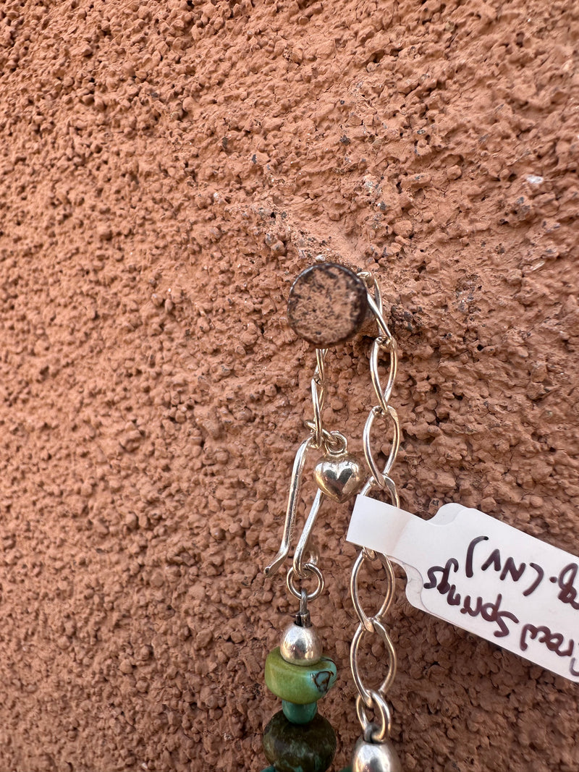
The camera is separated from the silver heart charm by 0.069m.
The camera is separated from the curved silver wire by 0.073m.
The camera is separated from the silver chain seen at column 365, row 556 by 0.069m.
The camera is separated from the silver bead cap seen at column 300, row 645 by 0.071m.
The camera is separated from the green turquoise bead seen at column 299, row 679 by 0.070m.
